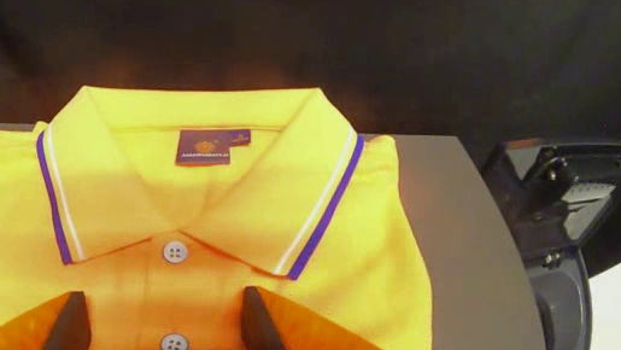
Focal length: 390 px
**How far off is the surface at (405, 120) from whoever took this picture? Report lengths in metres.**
approx. 0.879 metres

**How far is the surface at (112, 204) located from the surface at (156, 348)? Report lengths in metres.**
approx. 0.082 metres

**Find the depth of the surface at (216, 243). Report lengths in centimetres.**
approx. 16.8 centimetres

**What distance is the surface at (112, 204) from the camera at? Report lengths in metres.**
approx. 0.167 metres

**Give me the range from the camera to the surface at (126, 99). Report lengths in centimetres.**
approx. 20.9 centimetres

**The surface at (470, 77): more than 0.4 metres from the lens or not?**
yes

